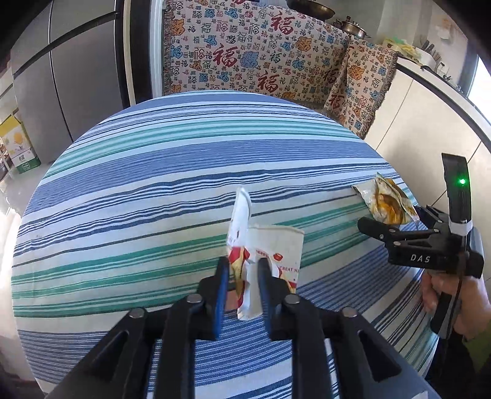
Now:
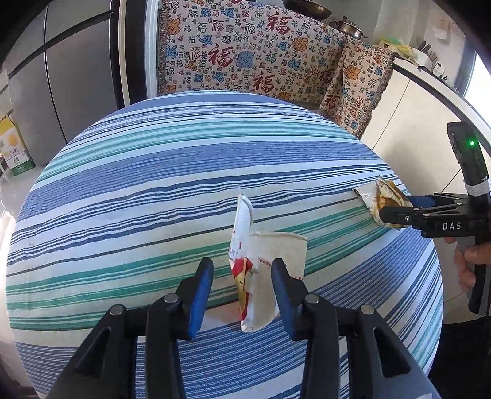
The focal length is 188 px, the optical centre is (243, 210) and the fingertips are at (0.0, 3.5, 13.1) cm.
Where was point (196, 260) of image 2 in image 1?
[197, 249]
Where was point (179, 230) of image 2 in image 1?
[182, 222]
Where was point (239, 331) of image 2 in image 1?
[235, 318]
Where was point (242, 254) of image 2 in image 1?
[239, 245]
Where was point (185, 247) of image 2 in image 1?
[187, 238]
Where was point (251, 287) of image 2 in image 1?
[247, 276]
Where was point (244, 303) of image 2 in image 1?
[240, 291]
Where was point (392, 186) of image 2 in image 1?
[391, 183]
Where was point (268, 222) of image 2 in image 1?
[266, 215]
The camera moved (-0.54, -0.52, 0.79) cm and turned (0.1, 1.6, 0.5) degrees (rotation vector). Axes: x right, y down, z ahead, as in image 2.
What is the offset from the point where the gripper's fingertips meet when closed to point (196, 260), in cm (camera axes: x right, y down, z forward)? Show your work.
In image 1: (197, 249)
Lens distortion: small
Corrected for the turn = (197, 249) rotated by (-0.1, -1.6, -0.5) degrees = (192, 250)
Disparity in y = 250 - 260 = -10 px
Pixels from centre = 250 - 210 = 40 px
Depth = (focal length × move down - pixels from centre × move ahead) / disparity = (188 × (-0.52) - 40 × 0.79) / (-10) = (-97.76 - 31.6) / (-10) = -129.36 / (-10) = 12.9 cm
Right of the camera ≈ -3.4 cm
Down from the camera ≈ 3.6 cm
From the fingertips = (right, down, depth) - fingertips = (-3.4, 3.6, 12.9) - (0.0, 3.5, 13.1) = (-3.4, 0.1, -0.2) cm
Would the fingertips close on that exact spot? maybe
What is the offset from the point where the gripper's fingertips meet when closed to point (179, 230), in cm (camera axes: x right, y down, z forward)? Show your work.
In image 1: (182, 222)
Lens distortion: small
Corrected for the turn = (182, 222) rotated by (-0.1, -1.6, -0.5) degrees = (176, 223)
Disparity in y = 223 - 230 = -7 px, too small to triangulate
Depth ≈ 14.9 cm
Right of the camera ≈ -5.2 cm
Down from the camera ≈ 1.7 cm
From the fingertips = (right, down, depth) - fingertips = (-5.2, 1.7, 14.9) - (0.0, 3.5, 13.1) = (-5.2, -1.8, 1.8) cm
Would the fingertips close on that exact spot? no
